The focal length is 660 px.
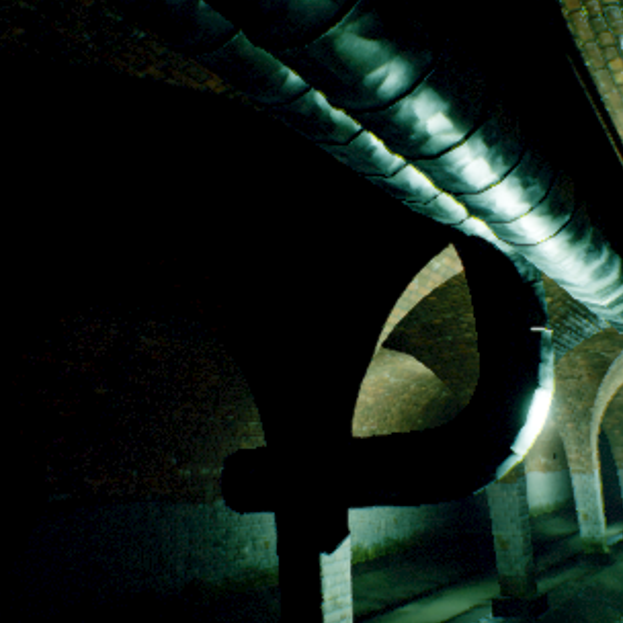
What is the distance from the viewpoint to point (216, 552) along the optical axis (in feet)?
36.8

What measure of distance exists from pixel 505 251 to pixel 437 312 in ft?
13.5

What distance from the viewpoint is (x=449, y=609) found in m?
12.2

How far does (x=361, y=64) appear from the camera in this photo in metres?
2.32

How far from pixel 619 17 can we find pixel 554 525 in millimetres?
24983

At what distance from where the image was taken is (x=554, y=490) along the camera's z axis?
2757 cm

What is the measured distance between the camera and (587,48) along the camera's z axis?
376 centimetres

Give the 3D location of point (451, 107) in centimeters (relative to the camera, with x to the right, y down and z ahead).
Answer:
(60, -85, 270)

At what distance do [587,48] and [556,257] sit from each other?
4.49 feet

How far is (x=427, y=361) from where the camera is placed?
9.87 meters

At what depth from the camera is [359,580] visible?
13889mm

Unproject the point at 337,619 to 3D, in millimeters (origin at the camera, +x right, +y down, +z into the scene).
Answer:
(240, 2521, 5342)

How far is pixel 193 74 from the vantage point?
3973mm

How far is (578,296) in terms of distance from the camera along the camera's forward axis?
18.7 ft

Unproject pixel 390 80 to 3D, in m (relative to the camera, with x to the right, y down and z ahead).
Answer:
(0.31, -0.86, 2.43)
